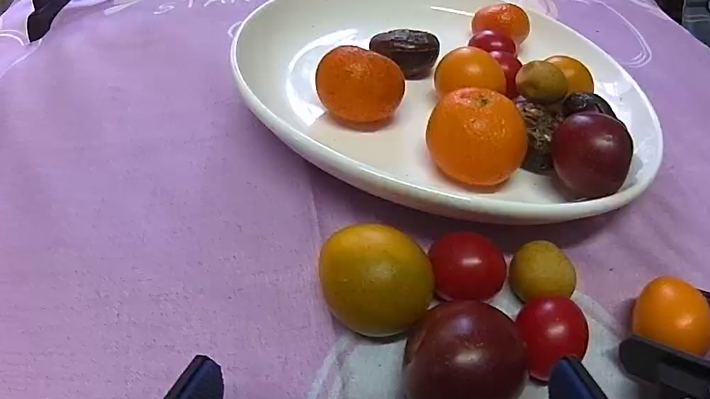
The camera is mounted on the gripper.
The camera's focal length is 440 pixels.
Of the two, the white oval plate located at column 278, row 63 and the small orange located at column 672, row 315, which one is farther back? The white oval plate, it's more distant.
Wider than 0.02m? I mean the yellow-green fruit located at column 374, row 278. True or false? true
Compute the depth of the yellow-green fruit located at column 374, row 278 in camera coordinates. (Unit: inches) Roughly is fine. It's 5in away.
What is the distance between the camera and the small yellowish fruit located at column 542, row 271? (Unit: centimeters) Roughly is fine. Maybe 15cm.
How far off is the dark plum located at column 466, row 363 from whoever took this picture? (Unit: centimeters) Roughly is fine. Somewhere near 12cm.
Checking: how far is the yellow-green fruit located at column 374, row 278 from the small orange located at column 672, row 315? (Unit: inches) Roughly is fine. Just about 4in.
